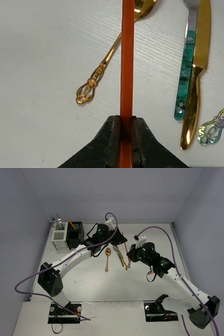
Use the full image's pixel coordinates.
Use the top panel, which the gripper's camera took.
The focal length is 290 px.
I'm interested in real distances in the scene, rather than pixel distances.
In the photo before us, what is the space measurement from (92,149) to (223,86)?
293 millimetres

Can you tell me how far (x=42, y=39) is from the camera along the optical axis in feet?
1.465

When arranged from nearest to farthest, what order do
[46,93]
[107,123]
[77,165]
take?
[77,165] < [107,123] < [46,93]

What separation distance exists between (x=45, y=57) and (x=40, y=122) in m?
0.095

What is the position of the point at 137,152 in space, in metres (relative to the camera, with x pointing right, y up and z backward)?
(0.009, -0.023, -0.096)

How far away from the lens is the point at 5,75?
17.75 inches

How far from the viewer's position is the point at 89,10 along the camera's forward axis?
0.434m

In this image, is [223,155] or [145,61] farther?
[145,61]

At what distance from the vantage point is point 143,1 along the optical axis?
0.386 m

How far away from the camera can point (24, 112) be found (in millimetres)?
426

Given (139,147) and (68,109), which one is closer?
(139,147)

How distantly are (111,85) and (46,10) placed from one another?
0.165 metres

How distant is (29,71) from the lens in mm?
440

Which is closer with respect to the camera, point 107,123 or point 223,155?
point 107,123

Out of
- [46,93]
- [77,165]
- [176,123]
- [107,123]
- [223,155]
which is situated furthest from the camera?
[46,93]

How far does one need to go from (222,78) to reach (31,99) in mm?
264

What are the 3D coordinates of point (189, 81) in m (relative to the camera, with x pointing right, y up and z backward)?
(0.096, 0.002, -0.360)

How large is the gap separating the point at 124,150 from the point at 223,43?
0.277 meters

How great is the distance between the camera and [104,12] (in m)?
0.426

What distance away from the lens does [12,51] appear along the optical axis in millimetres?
458

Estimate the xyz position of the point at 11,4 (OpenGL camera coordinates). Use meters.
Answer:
(-0.162, 0.128, -0.480)

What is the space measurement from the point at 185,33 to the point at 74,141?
20.4 centimetres

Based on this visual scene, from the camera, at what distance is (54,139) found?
0.403 metres
